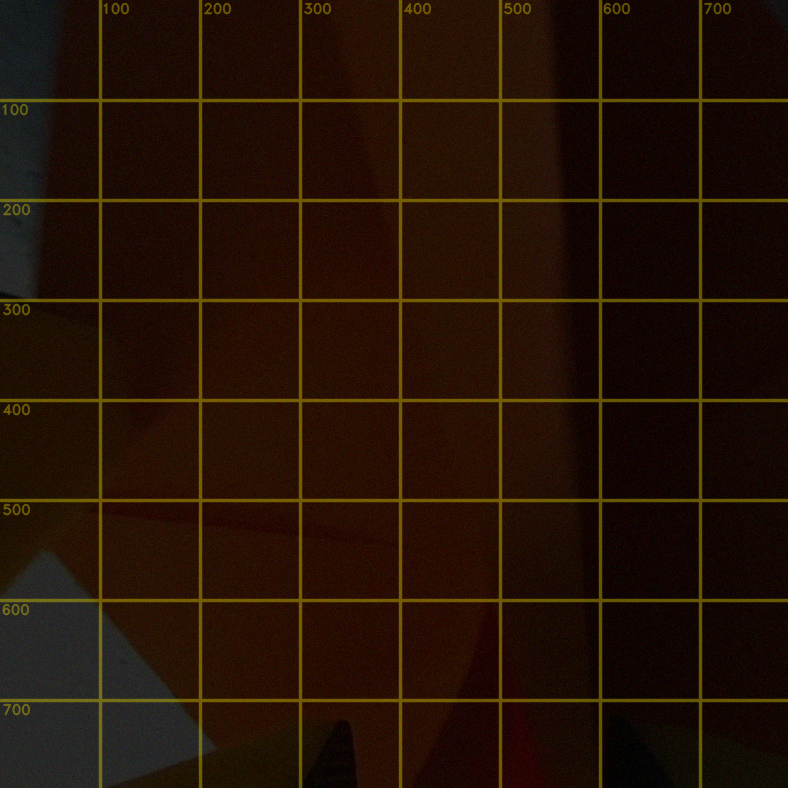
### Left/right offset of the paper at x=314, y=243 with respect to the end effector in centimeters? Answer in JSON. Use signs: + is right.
{"right_cm": -1.9}

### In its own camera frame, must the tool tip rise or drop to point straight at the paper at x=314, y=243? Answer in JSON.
{"result": "up"}

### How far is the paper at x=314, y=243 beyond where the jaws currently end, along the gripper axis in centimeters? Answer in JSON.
{"result_cm": 3.1}

